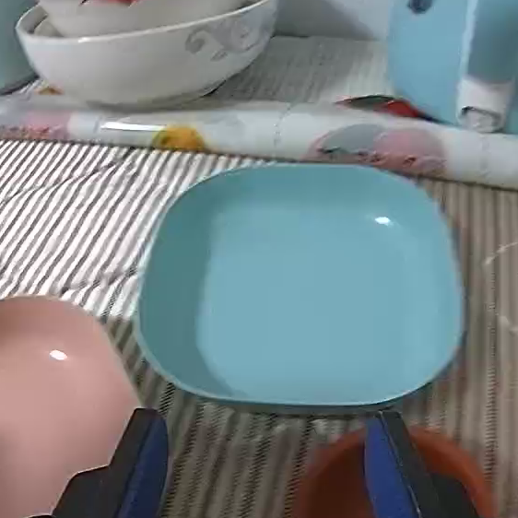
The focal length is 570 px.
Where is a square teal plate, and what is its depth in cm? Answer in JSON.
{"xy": [293, 287], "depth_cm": 28.1}
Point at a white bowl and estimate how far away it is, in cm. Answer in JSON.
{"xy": [160, 66], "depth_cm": 33.0}
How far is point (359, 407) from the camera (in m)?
0.213
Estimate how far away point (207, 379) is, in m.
0.248
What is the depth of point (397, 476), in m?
0.091
